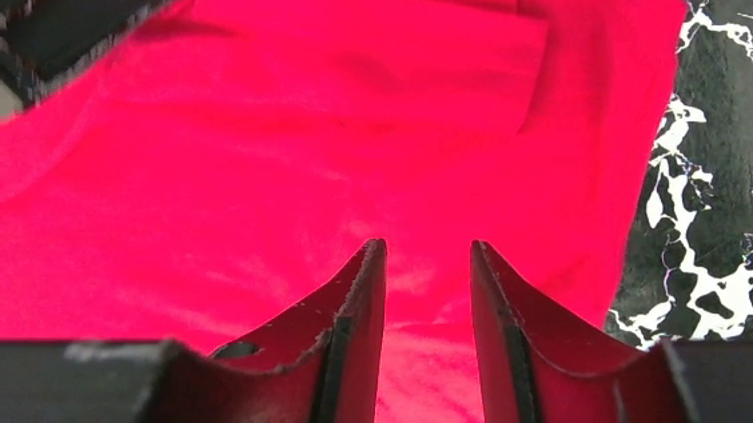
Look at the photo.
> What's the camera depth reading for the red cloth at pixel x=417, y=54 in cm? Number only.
20.6
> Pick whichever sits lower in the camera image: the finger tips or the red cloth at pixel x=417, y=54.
the finger tips
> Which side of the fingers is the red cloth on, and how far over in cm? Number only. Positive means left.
+0.4
